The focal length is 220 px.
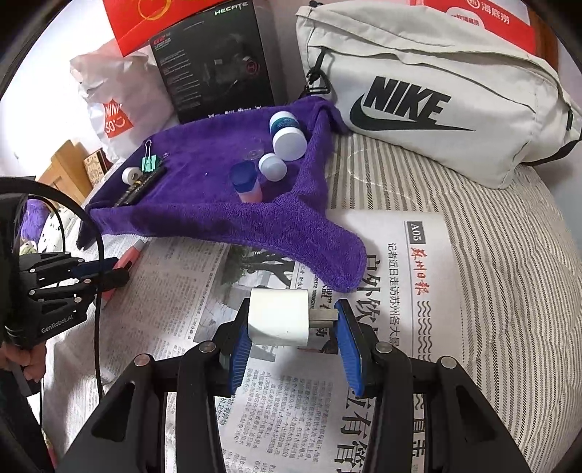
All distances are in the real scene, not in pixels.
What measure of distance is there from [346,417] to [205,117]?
482mm

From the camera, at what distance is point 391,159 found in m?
0.223

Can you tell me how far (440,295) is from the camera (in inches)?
4.78

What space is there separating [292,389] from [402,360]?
0.070 meters

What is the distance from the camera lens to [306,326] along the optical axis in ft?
0.321

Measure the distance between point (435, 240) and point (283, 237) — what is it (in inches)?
4.37

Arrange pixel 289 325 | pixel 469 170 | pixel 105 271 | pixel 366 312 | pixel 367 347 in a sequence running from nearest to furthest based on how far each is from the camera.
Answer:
pixel 367 347
pixel 289 325
pixel 366 312
pixel 105 271
pixel 469 170

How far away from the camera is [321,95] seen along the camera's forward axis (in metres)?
0.238

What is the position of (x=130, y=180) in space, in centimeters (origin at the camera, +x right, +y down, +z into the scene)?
(-25.4, -10.5, 26.2)

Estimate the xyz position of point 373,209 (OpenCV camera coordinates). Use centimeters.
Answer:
(6.6, -3.4, 18.1)

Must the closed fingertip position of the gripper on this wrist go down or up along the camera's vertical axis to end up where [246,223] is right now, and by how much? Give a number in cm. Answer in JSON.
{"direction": "up", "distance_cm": 5.5}

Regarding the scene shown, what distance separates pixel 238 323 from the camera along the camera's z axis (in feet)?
0.309

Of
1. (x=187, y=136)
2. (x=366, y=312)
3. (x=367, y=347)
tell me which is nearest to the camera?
(x=367, y=347)

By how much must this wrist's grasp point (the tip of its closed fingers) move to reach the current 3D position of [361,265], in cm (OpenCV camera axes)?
(3.8, -2.7, 0.0)

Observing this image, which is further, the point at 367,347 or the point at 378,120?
the point at 378,120

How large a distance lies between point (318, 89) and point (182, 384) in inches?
11.97

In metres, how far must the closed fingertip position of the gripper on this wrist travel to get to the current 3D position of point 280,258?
0.048

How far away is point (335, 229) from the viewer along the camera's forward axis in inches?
5.23

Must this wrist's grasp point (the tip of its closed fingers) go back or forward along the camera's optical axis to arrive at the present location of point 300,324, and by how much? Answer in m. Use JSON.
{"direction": "back", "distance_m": 0.031}

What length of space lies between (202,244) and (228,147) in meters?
0.165

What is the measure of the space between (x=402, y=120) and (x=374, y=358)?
23.3 centimetres

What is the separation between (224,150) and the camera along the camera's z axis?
0.905ft

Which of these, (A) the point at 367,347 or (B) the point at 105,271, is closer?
(A) the point at 367,347

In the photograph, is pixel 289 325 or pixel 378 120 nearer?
pixel 289 325

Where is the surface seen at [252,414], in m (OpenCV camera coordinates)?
(-0.025, 0.094, 0.100)

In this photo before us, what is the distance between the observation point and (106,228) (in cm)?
21.7

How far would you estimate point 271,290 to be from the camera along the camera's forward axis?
0.357ft
